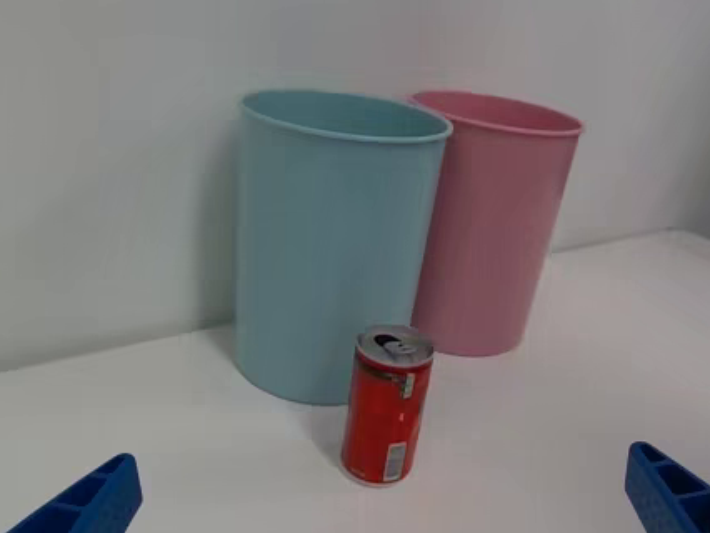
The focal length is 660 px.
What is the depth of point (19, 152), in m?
0.46
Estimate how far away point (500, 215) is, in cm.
55.7
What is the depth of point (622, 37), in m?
0.80
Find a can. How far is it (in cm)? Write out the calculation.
Location: (387, 402)
Endpoints: (375, 485), (398, 327)
Size in the image = √((398 − 375)² + (485 − 327)²) = 160 px
Physical size ≈ 10.5 cm
Distance from the camera = focal length × physical size / size in the image = 660 × 10.5 / 160 = 43.3 cm
